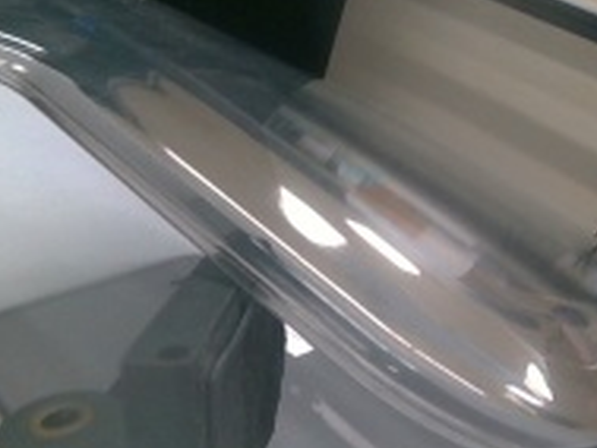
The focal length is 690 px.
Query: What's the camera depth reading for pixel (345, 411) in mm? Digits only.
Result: 282
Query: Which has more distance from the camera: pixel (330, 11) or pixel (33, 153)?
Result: pixel (330, 11)
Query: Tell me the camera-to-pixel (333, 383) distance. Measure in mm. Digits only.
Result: 295
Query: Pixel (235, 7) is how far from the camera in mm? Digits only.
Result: 1466
